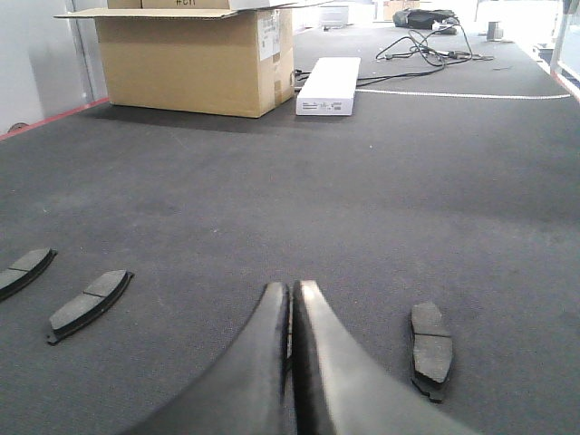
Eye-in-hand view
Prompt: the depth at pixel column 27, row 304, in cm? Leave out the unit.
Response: 48.7

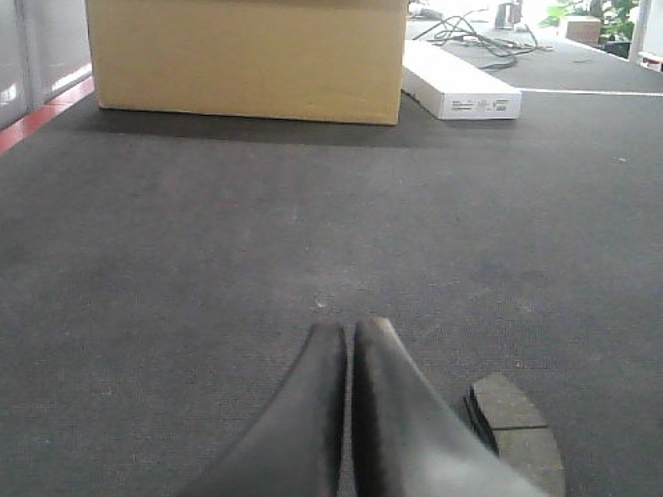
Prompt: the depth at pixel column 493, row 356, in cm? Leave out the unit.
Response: 44.5

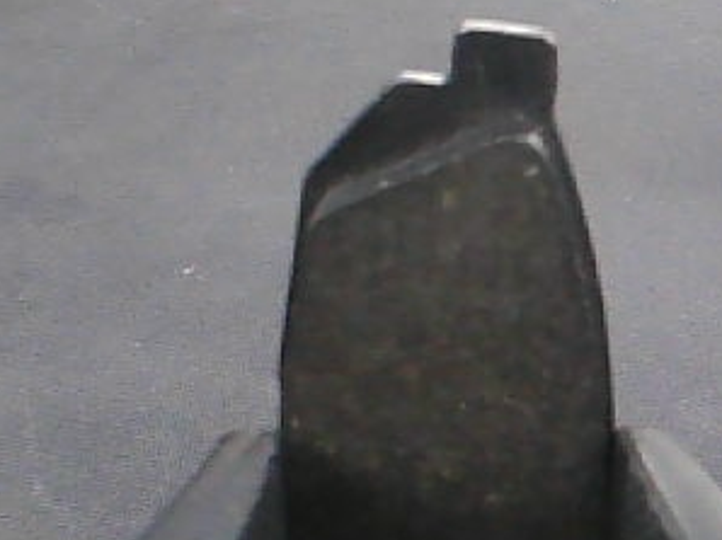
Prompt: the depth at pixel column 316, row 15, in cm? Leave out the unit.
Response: 86.4

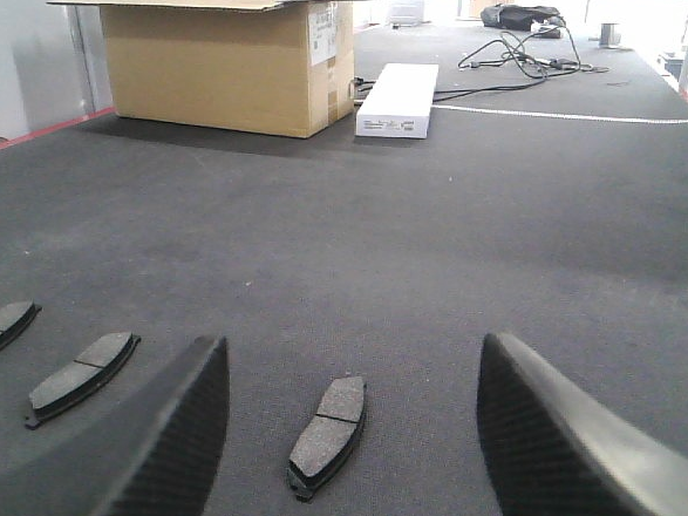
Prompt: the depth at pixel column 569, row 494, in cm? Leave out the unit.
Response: 8.5

